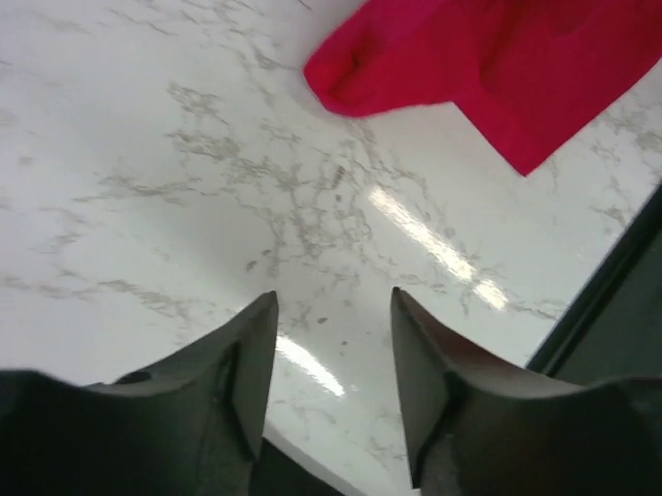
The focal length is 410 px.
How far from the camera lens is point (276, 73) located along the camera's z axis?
0.407 meters

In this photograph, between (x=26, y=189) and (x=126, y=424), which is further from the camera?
(x=26, y=189)

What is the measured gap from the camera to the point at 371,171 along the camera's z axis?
16.74 inches

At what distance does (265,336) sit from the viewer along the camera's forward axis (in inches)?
4.95

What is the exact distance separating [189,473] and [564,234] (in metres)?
0.492

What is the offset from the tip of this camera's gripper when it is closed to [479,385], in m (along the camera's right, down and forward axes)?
(0.026, 0.005, -0.080)

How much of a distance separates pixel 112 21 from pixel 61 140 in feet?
0.404

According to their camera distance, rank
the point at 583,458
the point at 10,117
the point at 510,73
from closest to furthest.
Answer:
the point at 583,458, the point at 10,117, the point at 510,73

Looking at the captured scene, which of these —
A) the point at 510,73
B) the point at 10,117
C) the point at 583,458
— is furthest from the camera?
the point at 510,73

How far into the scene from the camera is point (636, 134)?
477 millimetres

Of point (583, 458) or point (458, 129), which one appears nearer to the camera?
point (583, 458)

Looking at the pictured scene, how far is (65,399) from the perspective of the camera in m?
0.039

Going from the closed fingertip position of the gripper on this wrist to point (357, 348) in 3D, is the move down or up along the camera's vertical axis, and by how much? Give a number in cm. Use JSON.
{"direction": "down", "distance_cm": 8.6}

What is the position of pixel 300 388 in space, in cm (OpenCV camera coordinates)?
(-3.8, 14.3, 41.7)

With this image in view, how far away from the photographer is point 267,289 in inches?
16.12

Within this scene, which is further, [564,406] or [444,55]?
[444,55]

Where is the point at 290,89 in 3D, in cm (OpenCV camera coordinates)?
(-4.7, -16.3, 41.0)

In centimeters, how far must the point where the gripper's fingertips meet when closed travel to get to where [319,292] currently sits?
27.1

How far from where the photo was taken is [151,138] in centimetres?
38.9

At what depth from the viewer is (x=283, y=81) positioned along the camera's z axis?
1.341 feet

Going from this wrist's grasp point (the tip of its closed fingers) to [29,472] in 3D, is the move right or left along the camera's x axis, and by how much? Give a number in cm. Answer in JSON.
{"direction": "left", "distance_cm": 2.5}

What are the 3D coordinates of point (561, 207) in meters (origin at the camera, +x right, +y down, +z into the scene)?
(0.257, -0.049, 0.462)

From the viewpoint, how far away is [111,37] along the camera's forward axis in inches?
15.03

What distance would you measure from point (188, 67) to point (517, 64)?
0.347 m

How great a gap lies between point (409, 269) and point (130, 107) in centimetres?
32.0

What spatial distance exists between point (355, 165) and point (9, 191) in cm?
32.7

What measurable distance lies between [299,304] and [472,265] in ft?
0.635
